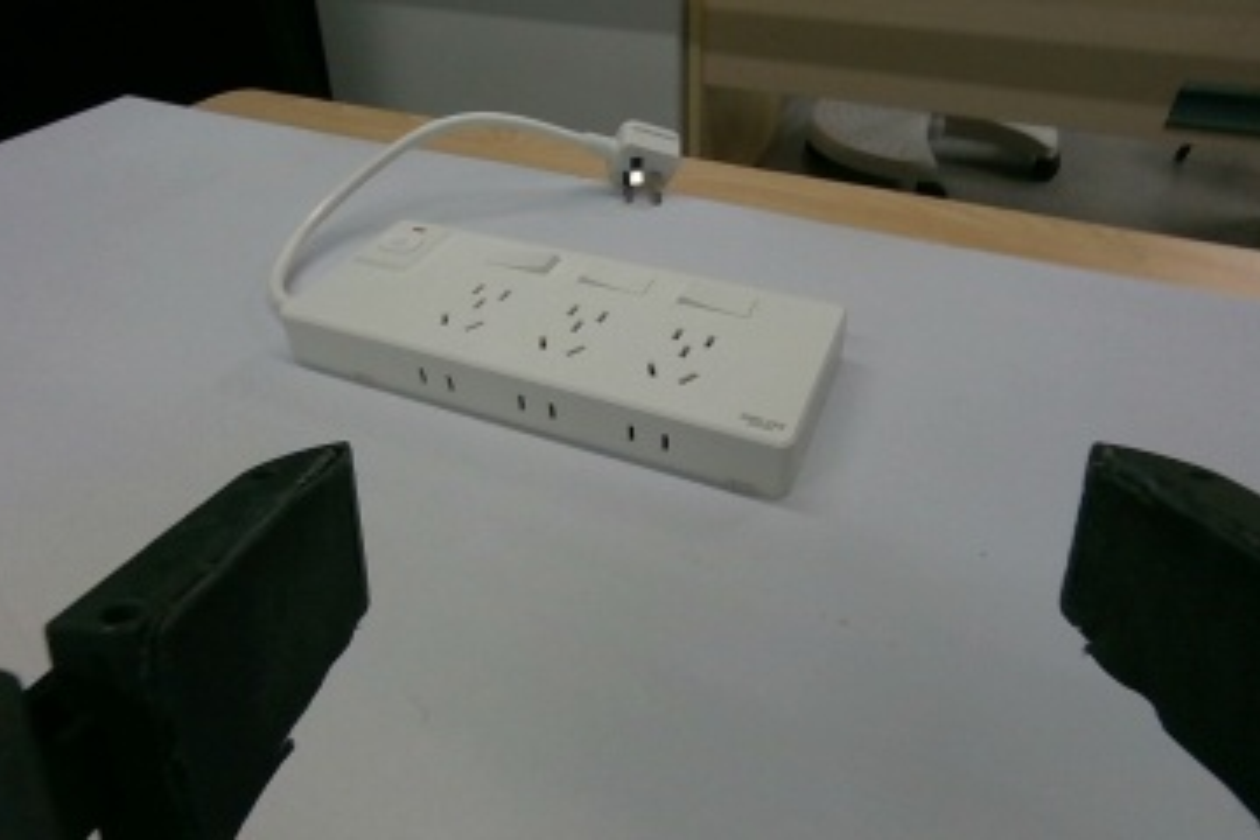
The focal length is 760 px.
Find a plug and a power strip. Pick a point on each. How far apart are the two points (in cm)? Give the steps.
Plug: pixel (645, 145), depth: about 40.9 cm
Power strip: pixel (645, 362), depth: about 27.3 cm
Offset in the image plane: about 12.7 cm
Depth offset = 40.9 - 27.3 = 13.6 cm
Distance = sqrt(offset in the image plane^2 + depth offset^2) = sqrt(12.7^2 + 13.6^2) = 18.6 cm
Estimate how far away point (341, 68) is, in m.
1.760
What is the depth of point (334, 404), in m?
0.297
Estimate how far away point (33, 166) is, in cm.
48.9
